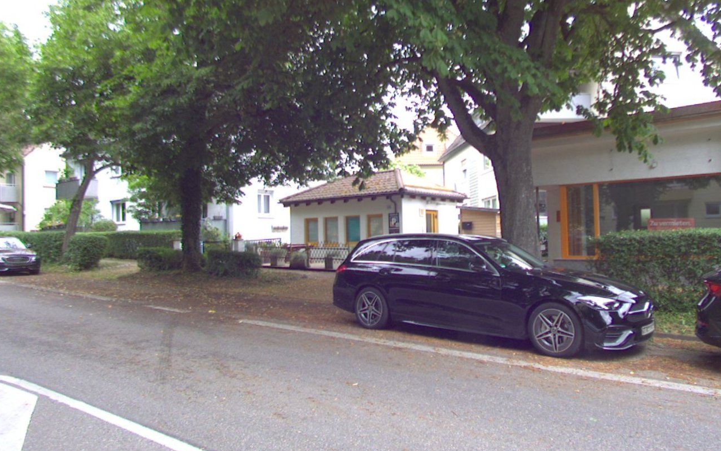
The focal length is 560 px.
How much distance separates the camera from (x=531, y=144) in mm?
10037

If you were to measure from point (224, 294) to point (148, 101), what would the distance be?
15.6 feet

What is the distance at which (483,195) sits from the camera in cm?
3098

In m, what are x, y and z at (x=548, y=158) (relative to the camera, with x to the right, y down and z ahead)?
(5.08, -1.76, 14.95)

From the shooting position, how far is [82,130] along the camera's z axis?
14.1 m

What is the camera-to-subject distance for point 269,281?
1555 cm

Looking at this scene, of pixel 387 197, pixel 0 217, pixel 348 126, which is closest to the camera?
pixel 348 126

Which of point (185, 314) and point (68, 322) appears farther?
point (185, 314)

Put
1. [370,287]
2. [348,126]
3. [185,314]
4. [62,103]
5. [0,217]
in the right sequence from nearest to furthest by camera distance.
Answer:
1. [370,287]
2. [185,314]
3. [62,103]
4. [348,126]
5. [0,217]

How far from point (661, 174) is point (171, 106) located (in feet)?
37.3

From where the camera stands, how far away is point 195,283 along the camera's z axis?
15621 millimetres

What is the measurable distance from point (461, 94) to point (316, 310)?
4.94 m

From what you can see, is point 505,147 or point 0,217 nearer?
point 505,147

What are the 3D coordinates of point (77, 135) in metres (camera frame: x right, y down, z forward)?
(-7.02, -2.17, 13.96)

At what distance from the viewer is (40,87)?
1468 centimetres

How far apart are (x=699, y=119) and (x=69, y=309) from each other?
45.8 ft

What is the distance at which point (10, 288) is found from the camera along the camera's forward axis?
51.9 feet

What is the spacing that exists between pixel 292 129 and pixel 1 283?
9989 mm

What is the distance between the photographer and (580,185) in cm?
1447

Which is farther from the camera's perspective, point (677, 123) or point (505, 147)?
point (677, 123)

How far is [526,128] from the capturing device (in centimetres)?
992

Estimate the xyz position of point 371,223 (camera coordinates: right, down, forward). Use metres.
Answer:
(0.43, -0.07, 22.03)

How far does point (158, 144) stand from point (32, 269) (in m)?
10.5
